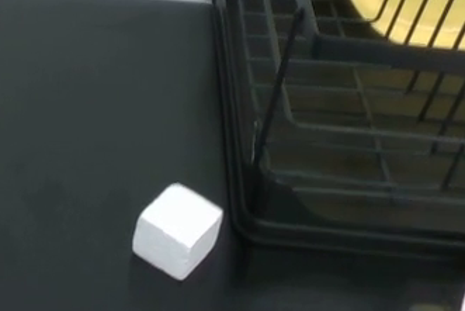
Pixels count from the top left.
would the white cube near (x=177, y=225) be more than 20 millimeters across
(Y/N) Y
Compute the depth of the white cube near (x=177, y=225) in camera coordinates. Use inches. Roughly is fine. 18 inches
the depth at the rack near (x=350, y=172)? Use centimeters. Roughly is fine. 52 centimeters
